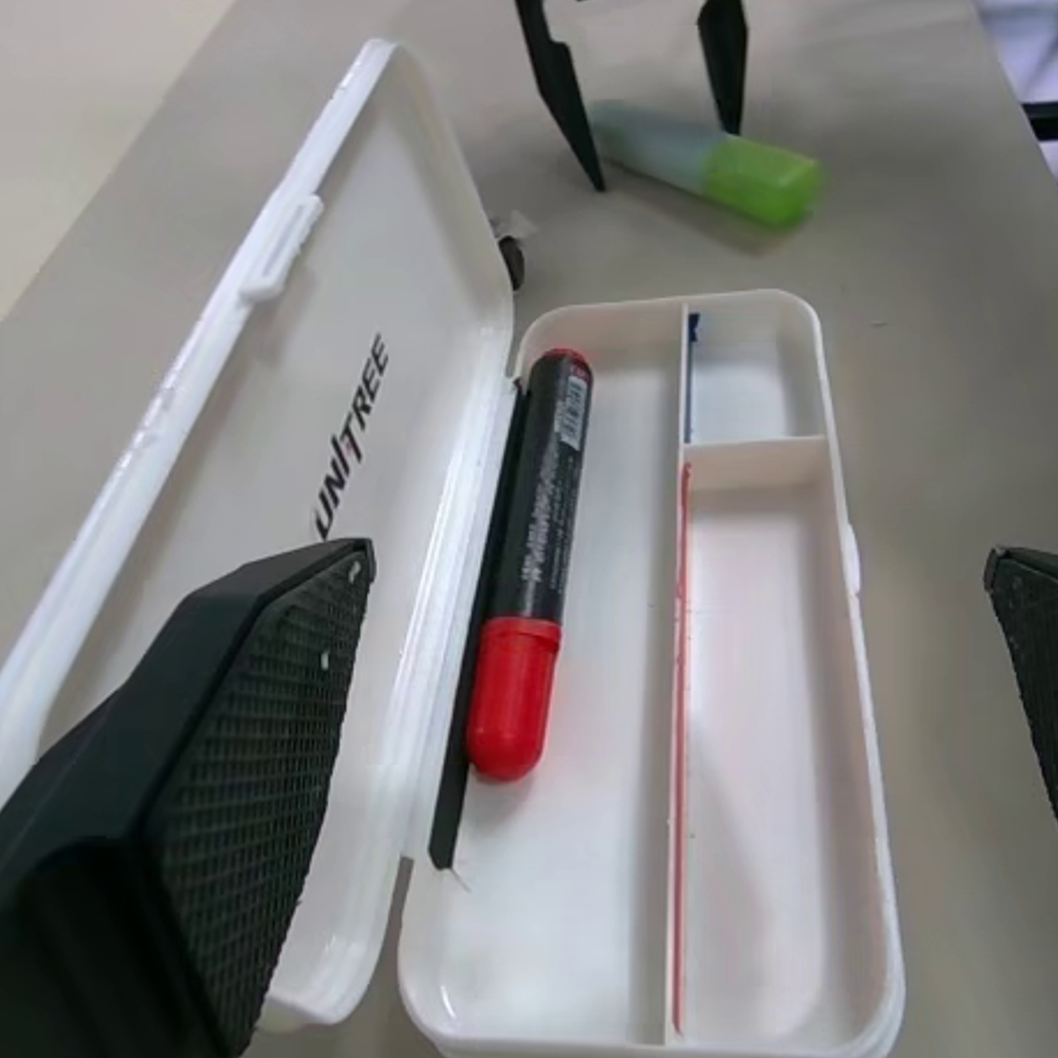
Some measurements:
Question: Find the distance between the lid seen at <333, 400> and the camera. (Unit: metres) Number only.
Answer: 0.174

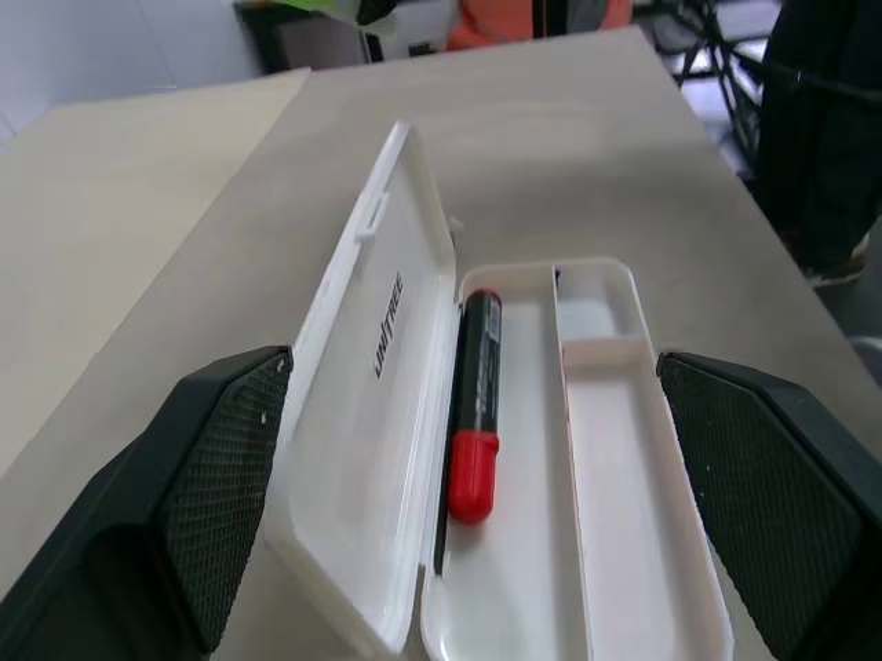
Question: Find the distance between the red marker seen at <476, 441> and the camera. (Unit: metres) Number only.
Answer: 0.196

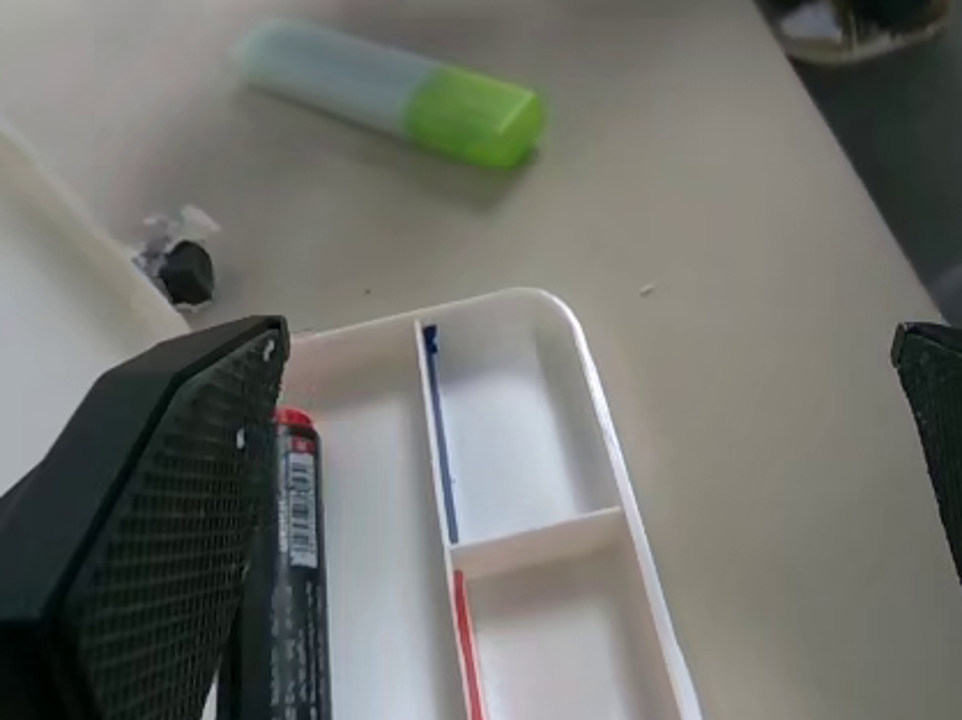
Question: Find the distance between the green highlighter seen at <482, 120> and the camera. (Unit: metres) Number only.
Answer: 0.253

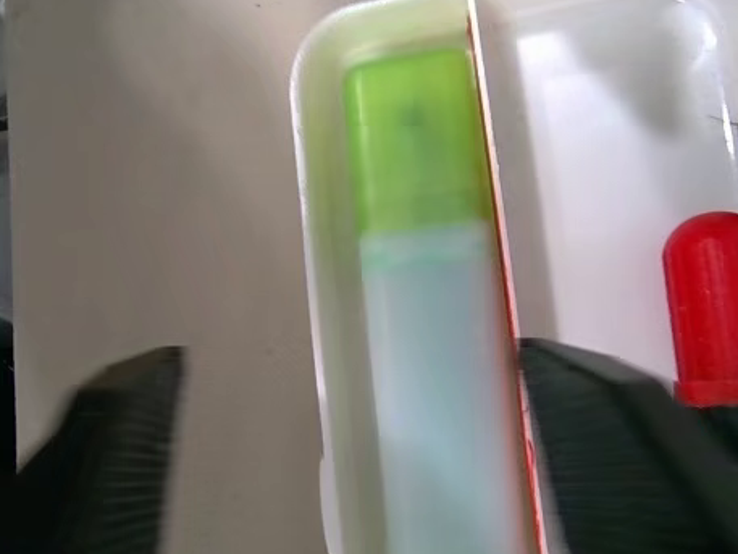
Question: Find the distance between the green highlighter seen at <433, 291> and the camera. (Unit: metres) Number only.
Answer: 0.134

